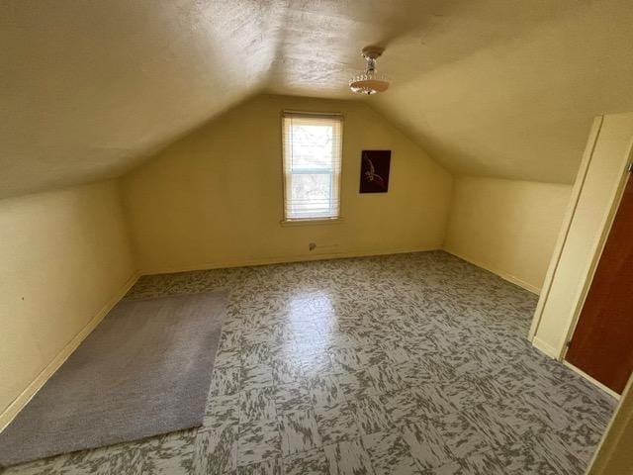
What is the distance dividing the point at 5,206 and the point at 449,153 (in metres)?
4.11

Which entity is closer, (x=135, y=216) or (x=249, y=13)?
(x=249, y=13)

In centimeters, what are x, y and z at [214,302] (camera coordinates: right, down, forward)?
(-106, 67, 266)

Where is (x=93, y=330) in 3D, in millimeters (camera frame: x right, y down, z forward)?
(-1936, 803, 2230)

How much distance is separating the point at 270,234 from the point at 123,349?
1.99 metres

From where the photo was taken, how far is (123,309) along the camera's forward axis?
2.54 metres

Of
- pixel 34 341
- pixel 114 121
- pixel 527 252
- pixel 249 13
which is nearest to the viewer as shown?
pixel 249 13

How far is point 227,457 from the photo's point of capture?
1282 mm

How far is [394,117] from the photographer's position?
3281 mm

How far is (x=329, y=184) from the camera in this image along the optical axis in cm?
357

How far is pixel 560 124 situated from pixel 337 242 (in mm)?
2604

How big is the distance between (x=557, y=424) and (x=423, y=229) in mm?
2963

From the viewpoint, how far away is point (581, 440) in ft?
4.46

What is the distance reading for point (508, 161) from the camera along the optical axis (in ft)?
8.82

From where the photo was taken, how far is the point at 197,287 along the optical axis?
2.97m

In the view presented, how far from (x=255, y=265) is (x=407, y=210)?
2437 millimetres

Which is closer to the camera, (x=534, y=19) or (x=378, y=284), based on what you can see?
(x=534, y=19)

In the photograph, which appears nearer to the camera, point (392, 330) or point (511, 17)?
point (511, 17)

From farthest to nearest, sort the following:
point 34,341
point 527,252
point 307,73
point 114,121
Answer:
point 527,252
point 307,73
point 34,341
point 114,121

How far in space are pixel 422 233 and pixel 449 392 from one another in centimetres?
286

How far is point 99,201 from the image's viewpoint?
251cm

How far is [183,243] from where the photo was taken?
3281mm

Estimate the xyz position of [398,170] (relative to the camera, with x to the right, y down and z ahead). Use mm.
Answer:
(1196, -978, 3766)
